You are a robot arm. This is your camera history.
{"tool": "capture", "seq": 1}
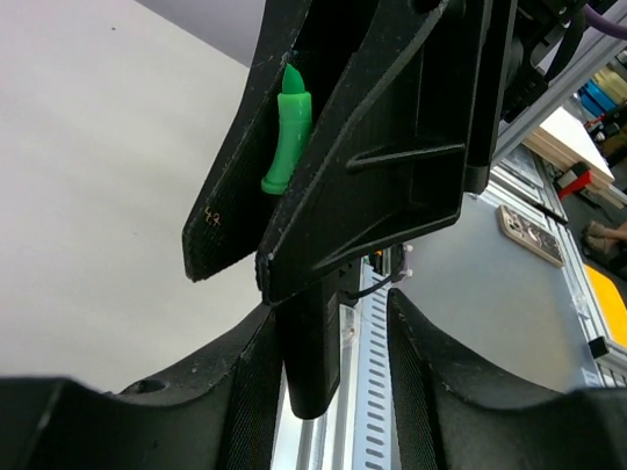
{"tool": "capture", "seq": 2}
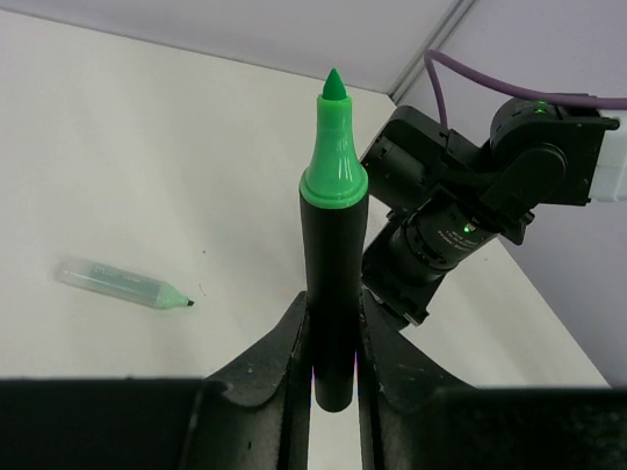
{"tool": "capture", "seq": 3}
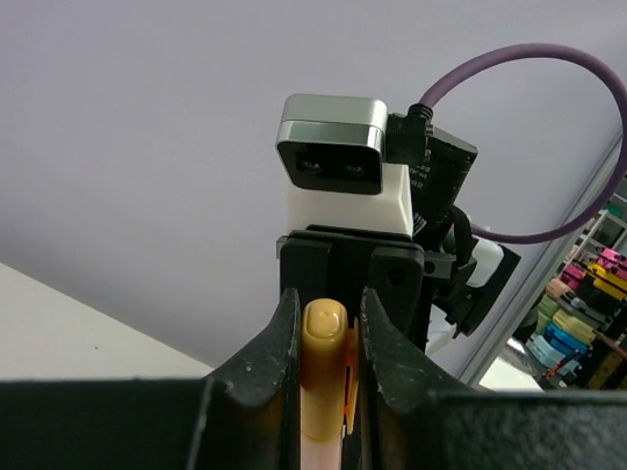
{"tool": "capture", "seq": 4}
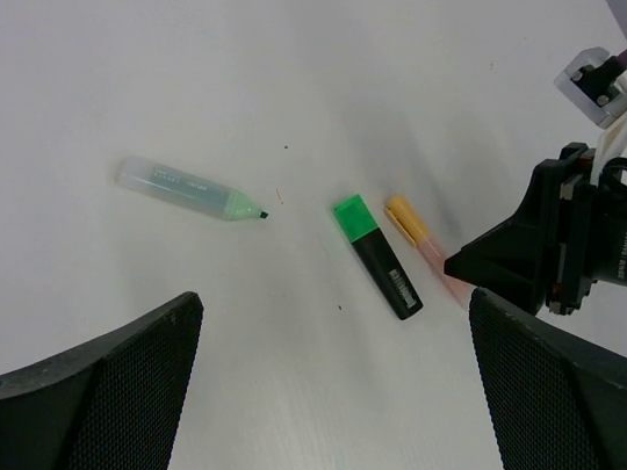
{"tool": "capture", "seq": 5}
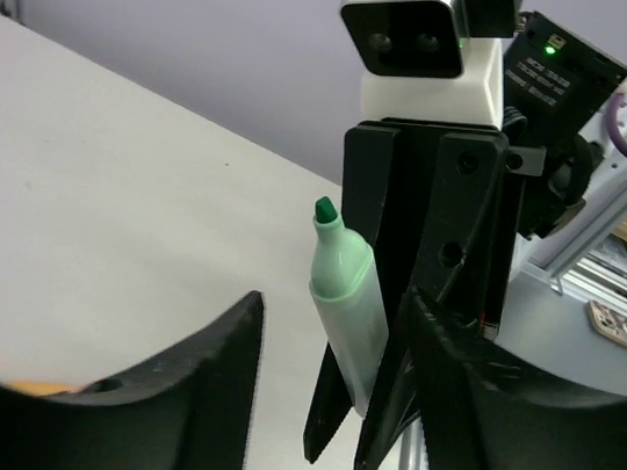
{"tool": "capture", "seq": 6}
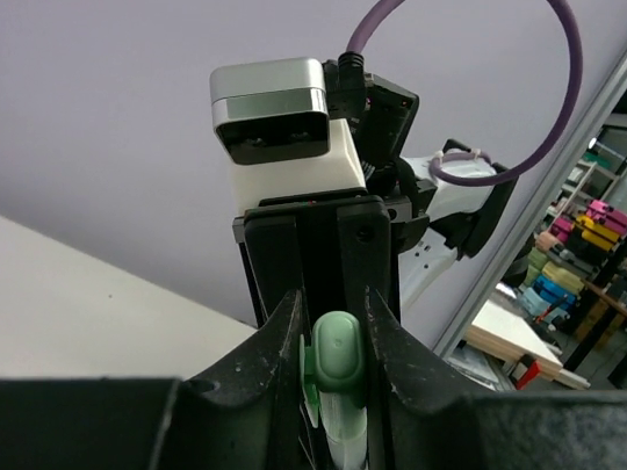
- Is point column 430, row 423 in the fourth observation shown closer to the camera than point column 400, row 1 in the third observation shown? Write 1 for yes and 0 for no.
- 1
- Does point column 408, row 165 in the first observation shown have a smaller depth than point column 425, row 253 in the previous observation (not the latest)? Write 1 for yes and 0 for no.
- 1
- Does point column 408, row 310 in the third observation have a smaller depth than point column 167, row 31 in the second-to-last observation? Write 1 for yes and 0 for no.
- 1
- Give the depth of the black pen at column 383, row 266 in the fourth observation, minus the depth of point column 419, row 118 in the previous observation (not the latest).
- 170 mm
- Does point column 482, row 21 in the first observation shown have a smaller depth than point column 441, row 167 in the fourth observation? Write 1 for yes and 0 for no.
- 1
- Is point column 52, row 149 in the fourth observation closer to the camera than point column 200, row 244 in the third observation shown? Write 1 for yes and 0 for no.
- 1
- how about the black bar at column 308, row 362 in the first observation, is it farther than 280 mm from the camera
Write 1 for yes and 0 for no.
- 0
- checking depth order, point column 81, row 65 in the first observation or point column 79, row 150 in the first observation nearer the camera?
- point column 79, row 150 in the first observation
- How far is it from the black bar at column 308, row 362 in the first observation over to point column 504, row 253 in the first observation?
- 674 mm
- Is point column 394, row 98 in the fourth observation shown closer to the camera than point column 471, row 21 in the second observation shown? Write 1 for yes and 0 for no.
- 1
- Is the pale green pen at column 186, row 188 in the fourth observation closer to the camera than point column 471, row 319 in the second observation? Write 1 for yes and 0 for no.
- 1
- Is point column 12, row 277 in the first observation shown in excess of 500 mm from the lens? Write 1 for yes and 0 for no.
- 0
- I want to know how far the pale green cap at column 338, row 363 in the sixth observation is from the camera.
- 113 mm
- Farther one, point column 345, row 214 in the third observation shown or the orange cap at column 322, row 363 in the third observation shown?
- point column 345, row 214 in the third observation shown
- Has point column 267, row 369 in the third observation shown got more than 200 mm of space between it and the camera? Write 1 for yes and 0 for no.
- 0
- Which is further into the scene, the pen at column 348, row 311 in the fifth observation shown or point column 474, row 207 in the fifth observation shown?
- point column 474, row 207 in the fifth observation shown
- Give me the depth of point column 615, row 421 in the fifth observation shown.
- 32 mm
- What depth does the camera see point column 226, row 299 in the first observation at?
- 407 mm
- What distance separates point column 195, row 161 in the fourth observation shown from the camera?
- 347 mm
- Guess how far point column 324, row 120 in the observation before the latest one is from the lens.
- 749 mm
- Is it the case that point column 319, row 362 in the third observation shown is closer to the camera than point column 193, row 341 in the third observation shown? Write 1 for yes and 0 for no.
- 1
